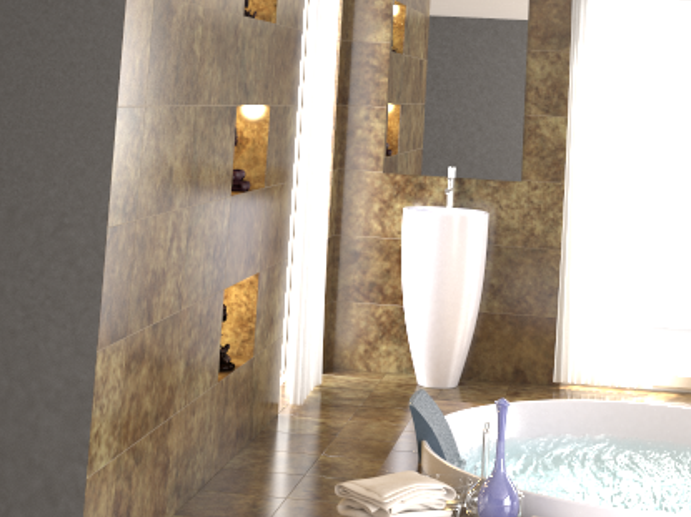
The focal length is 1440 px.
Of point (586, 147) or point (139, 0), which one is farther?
point (586, 147)

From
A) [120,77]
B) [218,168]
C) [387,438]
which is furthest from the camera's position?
[387,438]

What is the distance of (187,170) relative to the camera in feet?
17.1

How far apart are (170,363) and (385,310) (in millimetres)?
3069

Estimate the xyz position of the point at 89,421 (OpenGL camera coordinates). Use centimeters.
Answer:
(-74, -45, -450)

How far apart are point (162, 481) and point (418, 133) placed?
3.27 meters

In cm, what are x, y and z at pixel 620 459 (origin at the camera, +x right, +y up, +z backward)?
(112, -79, -621)

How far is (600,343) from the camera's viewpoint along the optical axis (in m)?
7.98

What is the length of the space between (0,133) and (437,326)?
146 inches

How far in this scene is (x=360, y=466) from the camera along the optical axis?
247 inches

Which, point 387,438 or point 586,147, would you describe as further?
point 586,147

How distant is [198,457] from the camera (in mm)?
5763

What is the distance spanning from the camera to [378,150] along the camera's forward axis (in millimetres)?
8132

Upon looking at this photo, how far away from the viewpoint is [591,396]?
787cm

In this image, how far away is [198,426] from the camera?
572 centimetres

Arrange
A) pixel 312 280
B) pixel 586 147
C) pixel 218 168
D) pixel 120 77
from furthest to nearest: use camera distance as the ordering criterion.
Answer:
pixel 586 147 > pixel 312 280 > pixel 218 168 > pixel 120 77

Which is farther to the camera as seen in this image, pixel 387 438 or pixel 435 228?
pixel 435 228

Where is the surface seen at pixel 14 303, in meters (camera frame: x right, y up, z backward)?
(-0.98, -0.12, -4.51)

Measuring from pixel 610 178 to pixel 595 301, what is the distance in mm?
653

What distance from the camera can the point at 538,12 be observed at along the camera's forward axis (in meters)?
7.90

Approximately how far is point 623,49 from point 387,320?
1969mm

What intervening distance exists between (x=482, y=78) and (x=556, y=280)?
3.78 ft

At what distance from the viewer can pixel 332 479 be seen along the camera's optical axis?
605 centimetres
